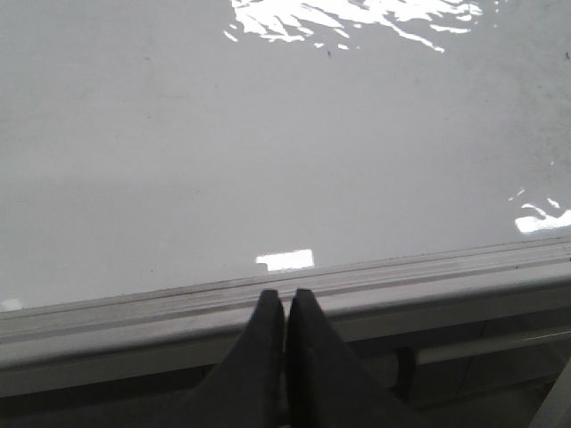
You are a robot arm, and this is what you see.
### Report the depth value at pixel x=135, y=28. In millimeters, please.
~181 millimeters

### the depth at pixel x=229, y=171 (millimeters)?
~182 millimeters

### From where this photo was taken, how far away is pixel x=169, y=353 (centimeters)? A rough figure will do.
~16 centimeters

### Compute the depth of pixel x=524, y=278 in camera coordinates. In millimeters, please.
~190 millimeters

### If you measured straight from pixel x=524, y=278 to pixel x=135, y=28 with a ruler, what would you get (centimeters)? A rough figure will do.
~19 centimeters

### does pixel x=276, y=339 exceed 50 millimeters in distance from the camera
yes

